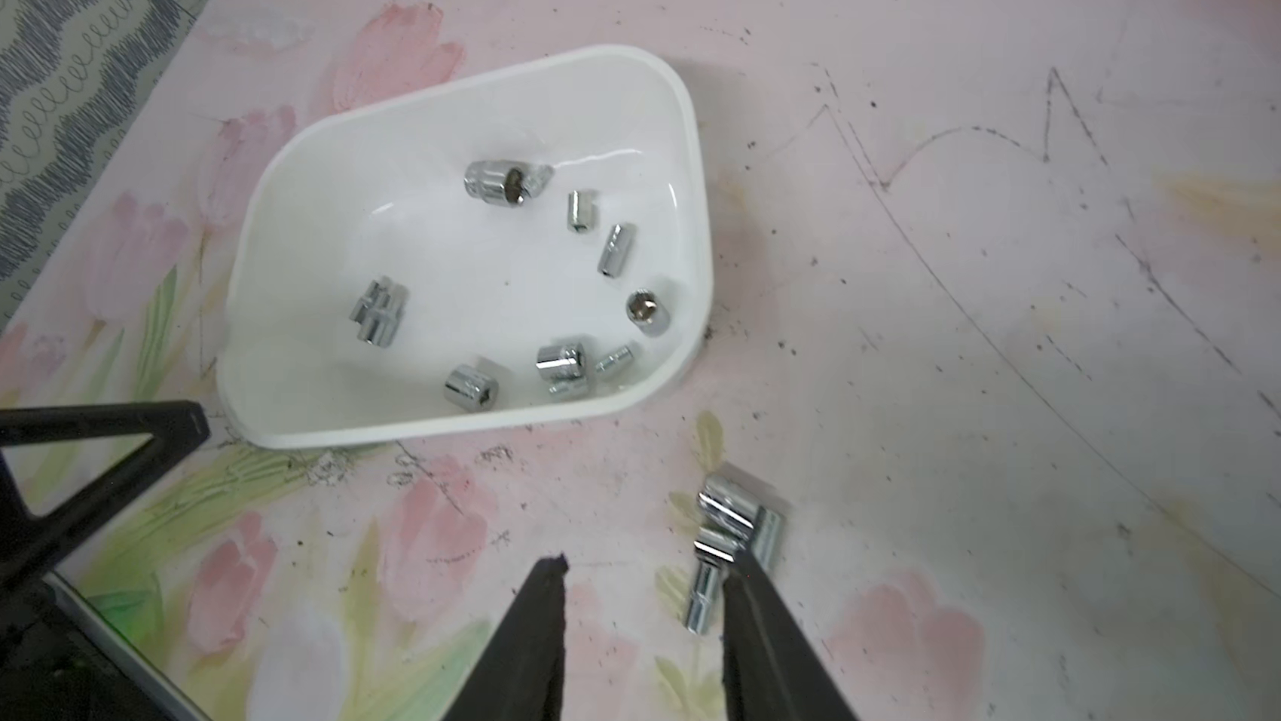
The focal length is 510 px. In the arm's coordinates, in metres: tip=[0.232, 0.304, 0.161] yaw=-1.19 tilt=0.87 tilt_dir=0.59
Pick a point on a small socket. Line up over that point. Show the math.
Small socket: pixel (622, 234)
Spot straight below the gripper: (716, 542)
Error right in the image: about -0.045 m
Error up in the image: about 0.145 m
Image right, in the arm's axes = (cos(yaw), sin(yaw)) = (cos(-1.19), sin(-1.19)) = (0.372, -0.928)
Image up, in the arm's axes = (-sin(yaw), cos(yaw)) = (0.928, 0.372)
Move = error right * image right + error up * image up = -0.045 * (0.372, -0.928) + 0.145 * (0.928, 0.372) = (0.118, 0.096) m
Target = tip + move = (0.232, 0.304) + (0.118, 0.096) = (0.350, 0.400) m
Length of the move = sqrt(0.118^2 + 0.096^2) = 0.152 m
Lined up to begin with (within 0.02 m)? 0.152 >= 0.02, so no
